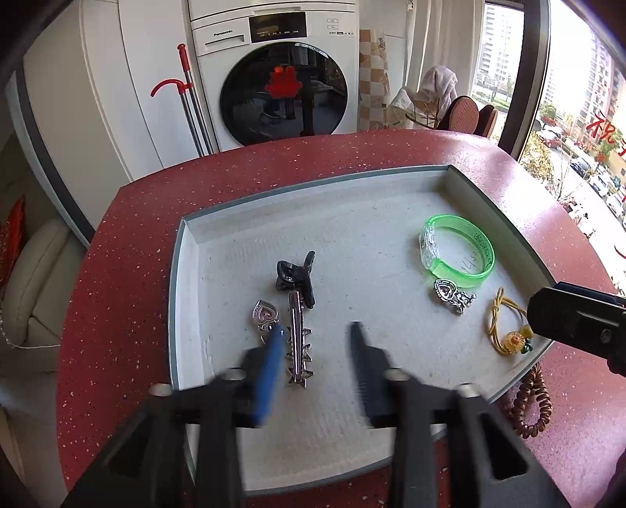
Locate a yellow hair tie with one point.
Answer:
(507, 330)

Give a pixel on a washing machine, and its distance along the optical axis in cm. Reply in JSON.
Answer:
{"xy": [282, 74], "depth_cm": 65.9}

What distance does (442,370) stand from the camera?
13.4cm

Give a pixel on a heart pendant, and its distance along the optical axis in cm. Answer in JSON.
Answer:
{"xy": [266, 313], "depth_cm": 16.2}

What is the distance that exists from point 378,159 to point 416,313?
0.227 m

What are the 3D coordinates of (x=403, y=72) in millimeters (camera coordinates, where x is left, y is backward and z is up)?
(-416, -810, 928)

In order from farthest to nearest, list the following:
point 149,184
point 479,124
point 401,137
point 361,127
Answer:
point 361,127
point 479,124
point 401,137
point 149,184

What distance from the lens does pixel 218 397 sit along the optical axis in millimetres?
63

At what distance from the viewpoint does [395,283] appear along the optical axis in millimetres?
176

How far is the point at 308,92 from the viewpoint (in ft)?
2.437

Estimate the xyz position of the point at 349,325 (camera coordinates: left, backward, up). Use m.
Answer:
(-0.023, -0.158, -0.039)

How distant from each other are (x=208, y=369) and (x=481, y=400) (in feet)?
0.514

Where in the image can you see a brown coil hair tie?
[534, 406]

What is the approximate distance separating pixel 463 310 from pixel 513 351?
0.056m

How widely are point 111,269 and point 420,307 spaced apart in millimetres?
318

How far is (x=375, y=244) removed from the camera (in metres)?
0.199

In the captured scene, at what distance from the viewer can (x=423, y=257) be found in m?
0.185

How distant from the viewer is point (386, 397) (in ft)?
0.223

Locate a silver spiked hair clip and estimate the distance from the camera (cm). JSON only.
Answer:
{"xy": [296, 344], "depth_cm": 14.5}

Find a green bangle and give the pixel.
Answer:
[458,254]

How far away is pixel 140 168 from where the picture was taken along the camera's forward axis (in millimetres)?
610

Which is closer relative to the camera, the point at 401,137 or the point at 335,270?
the point at 335,270

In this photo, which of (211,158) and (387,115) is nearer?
(211,158)
